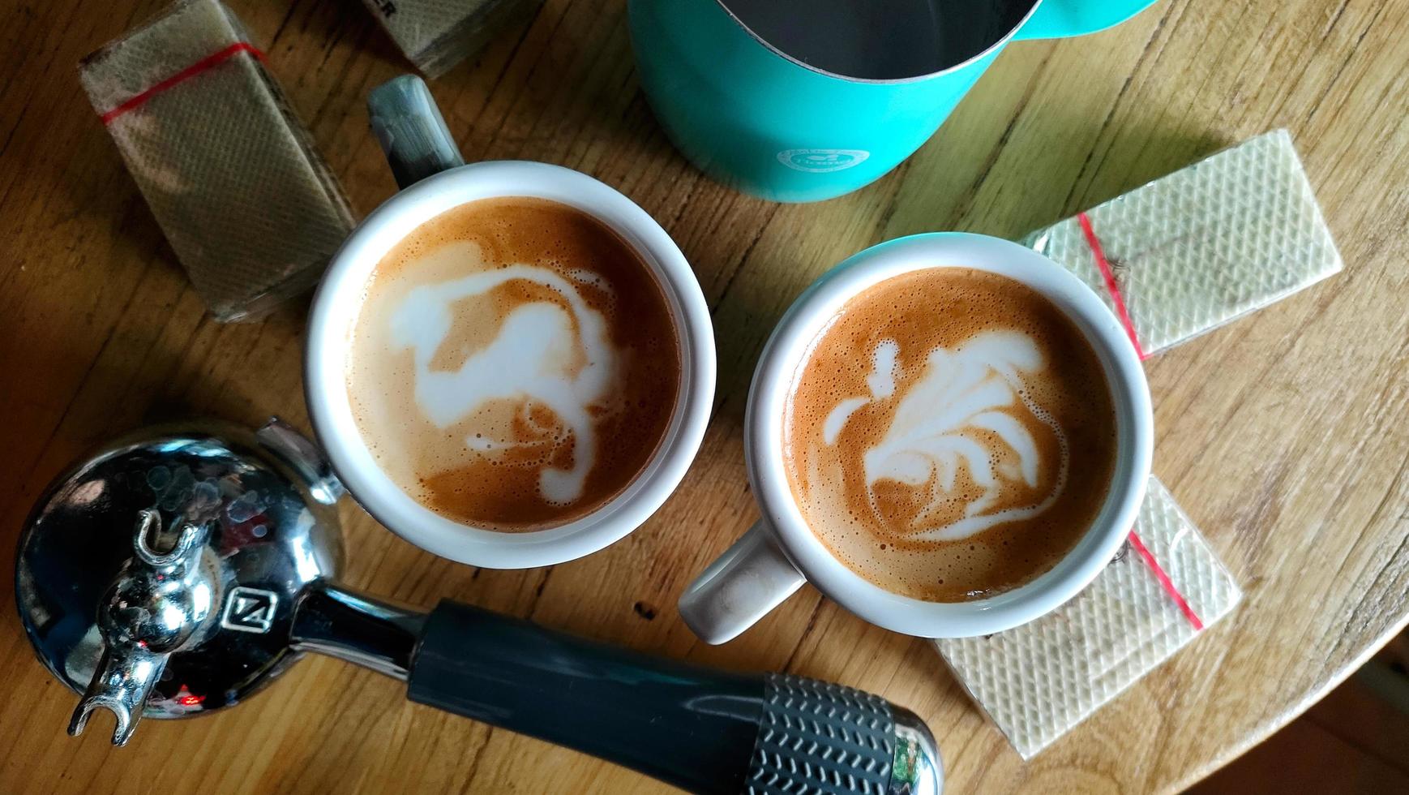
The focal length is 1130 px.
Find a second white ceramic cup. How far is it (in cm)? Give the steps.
Position in the image: (397, 221)
Opposite edges: (381, 91), (592, 552)
Size in pixels = sqrt((592 - 381)^2 + (552 - 91)^2) = 507 px
Actual size ≈ 10.8 cm
Distance from the camera = focal length * actual size / size in pixels = 1130 * 10.8 / 507 = 24.1 cm
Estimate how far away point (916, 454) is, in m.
0.261
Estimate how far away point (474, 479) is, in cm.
25.9
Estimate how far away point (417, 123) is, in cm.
24.3
